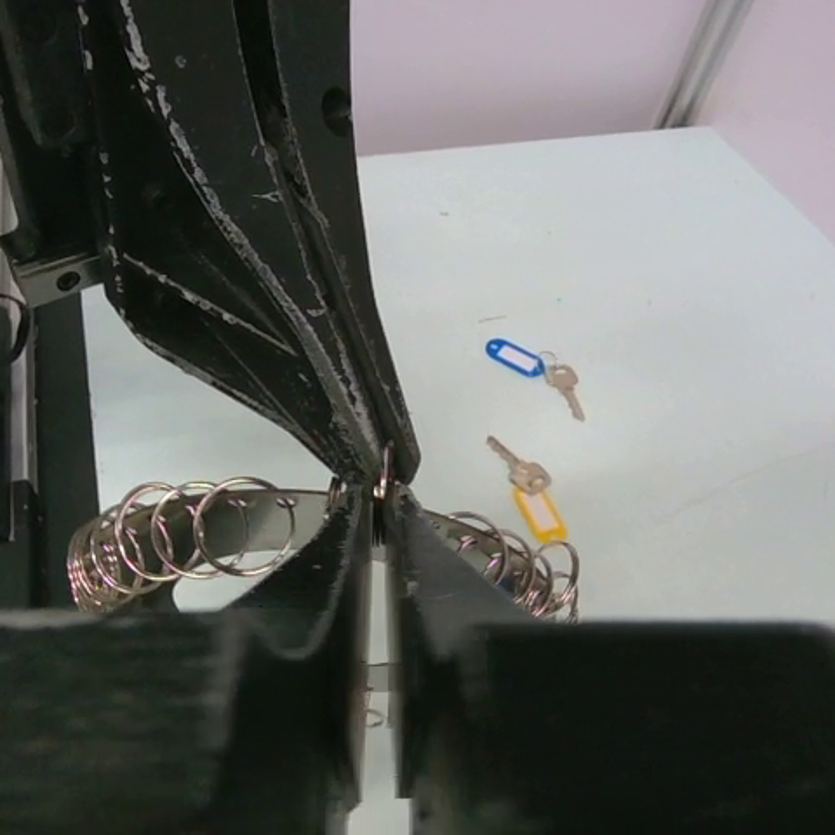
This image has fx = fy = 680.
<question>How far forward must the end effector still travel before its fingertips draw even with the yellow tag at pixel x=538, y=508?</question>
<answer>approx. 15.9 centimeters</answer>
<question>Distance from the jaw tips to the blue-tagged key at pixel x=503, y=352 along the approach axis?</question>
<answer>approx. 29.7 centimeters</answer>
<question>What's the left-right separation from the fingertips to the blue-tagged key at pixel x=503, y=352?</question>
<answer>right by 9.7 centimeters</answer>
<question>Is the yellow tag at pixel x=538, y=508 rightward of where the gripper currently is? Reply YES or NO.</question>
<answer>YES</answer>
